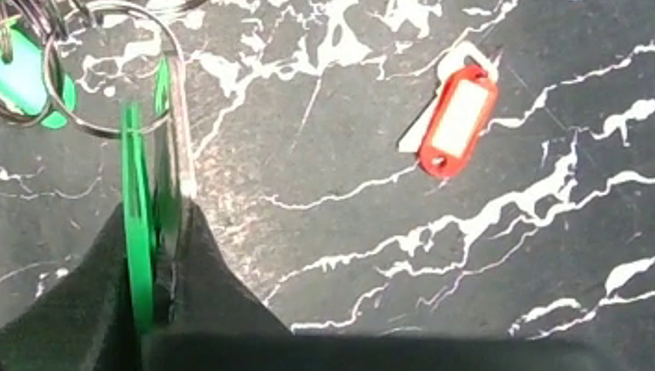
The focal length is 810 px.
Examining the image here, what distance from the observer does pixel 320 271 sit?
1.122 feet

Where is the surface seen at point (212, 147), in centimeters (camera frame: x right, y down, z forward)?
(-4.6, -1.5, 31.7)

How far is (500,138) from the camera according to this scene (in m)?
0.361

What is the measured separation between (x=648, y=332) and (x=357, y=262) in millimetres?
150

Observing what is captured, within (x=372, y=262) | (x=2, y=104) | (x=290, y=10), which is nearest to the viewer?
(x=2, y=104)

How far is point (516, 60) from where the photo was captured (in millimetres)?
358

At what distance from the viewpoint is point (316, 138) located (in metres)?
0.332

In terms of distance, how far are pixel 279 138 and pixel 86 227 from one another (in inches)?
3.33

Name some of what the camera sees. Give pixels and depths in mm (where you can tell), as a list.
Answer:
- green key (134, 173)
- red key (457, 117): 348 mm

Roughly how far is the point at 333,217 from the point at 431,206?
0.044 meters

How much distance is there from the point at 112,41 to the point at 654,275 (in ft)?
0.881

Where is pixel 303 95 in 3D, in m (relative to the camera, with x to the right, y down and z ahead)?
(-0.011, -0.037, 0.327)

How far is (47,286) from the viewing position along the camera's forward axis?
303mm

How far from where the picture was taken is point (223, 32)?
0.311 meters

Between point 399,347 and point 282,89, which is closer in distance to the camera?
point 399,347

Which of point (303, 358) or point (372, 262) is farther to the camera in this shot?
point (372, 262)

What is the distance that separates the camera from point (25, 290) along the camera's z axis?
0.987ft

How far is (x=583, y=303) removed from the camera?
1.275 ft
